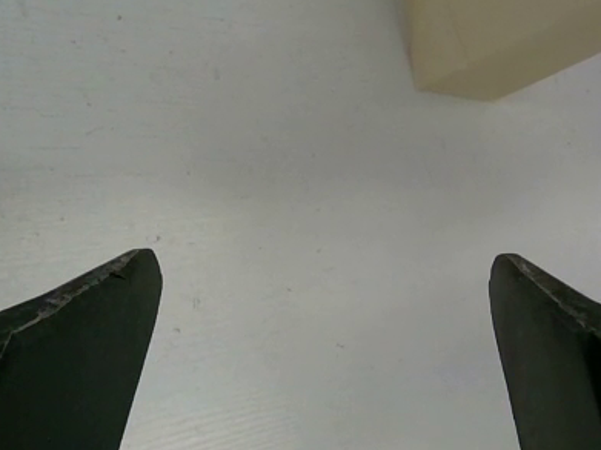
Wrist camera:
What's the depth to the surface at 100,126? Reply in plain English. From the lens, the surface at 100,126 is about 35.5 centimeters away.
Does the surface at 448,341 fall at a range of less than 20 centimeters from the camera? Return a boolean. False
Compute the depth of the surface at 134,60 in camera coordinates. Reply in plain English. The range from the camera to the surface at 134,60 is 37.3 centimeters.
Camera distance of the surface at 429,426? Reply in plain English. From the lens, the surface at 429,426 is about 45.5 centimeters away.
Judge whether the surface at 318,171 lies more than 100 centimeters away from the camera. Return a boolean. False
